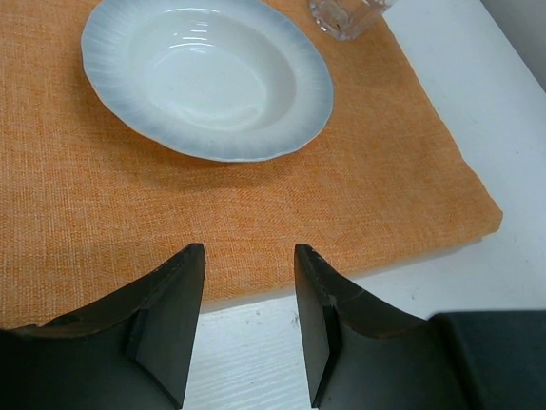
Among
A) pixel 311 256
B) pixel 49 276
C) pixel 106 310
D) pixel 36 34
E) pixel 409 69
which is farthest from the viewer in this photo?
pixel 409 69

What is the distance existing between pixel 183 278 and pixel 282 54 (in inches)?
9.80

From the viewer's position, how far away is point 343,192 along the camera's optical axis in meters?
0.301

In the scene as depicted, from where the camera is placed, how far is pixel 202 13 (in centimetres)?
30.2

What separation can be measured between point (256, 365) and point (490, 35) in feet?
2.156

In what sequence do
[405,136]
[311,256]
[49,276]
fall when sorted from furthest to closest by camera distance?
1. [405,136]
2. [49,276]
3. [311,256]

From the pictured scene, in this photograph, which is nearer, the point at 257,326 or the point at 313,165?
the point at 257,326

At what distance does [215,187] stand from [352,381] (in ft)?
0.654

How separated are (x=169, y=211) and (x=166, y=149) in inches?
2.03

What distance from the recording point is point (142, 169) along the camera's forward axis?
243 mm

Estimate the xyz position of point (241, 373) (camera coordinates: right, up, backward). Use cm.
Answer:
(-1.9, -10.2, -22.2)

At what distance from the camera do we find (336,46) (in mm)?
391

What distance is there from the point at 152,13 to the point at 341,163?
188mm

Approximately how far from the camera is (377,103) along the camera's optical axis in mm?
376

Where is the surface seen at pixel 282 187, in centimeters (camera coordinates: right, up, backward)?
(0.7, 1.3, -27.8)

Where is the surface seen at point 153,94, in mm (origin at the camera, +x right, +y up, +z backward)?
(-85, 78, -263)

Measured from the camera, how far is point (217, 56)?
0.307 meters

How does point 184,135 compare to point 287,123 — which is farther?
point 287,123

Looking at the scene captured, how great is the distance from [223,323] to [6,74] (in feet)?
0.700

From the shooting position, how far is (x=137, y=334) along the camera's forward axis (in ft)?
0.236

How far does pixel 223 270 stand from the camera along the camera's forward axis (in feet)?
0.731

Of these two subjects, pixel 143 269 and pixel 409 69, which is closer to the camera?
pixel 143 269

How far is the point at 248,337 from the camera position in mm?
234
